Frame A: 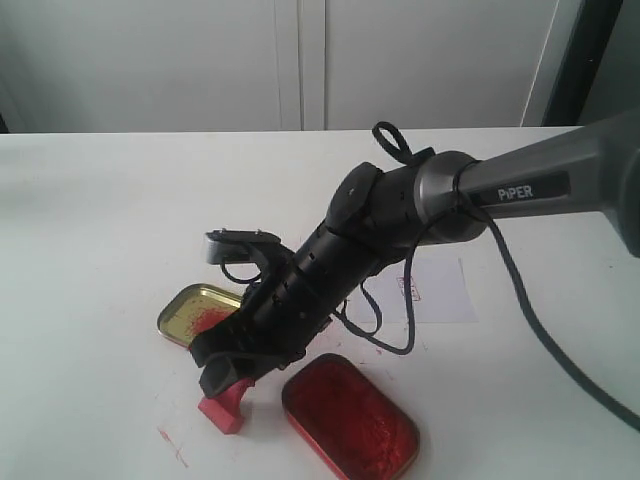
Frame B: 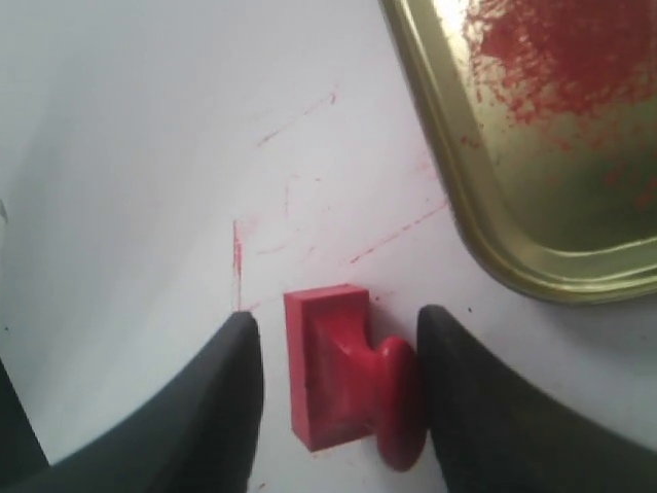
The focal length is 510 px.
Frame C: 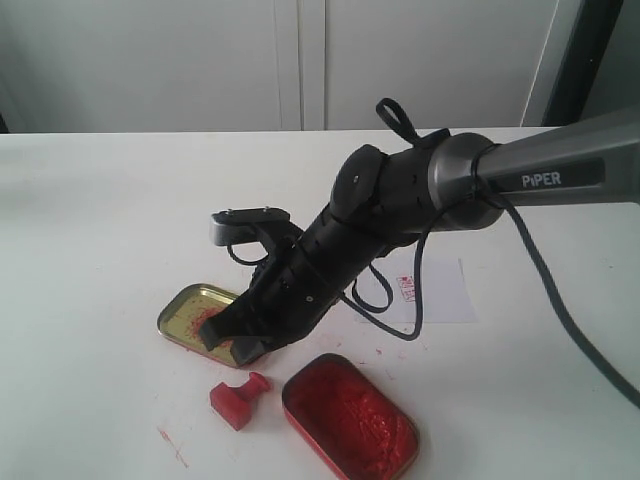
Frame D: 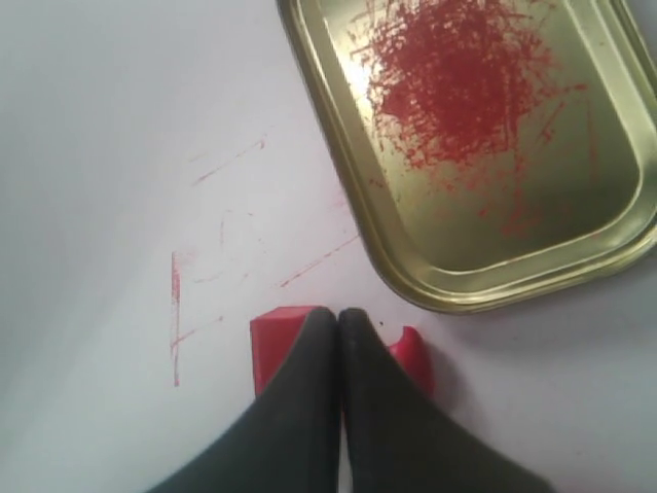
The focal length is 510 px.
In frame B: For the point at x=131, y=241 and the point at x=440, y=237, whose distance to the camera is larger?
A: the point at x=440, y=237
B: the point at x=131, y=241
B
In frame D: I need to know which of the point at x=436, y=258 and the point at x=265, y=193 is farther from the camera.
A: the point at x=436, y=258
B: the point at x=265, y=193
B
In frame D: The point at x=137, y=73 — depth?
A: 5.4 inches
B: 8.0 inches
B
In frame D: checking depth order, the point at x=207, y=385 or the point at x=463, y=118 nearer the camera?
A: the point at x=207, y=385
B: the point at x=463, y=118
B
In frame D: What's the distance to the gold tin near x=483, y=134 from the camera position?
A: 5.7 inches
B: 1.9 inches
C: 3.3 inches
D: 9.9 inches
A
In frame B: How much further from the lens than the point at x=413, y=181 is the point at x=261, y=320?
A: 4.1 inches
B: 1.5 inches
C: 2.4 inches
B
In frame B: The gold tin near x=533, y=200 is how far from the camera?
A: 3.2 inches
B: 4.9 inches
B
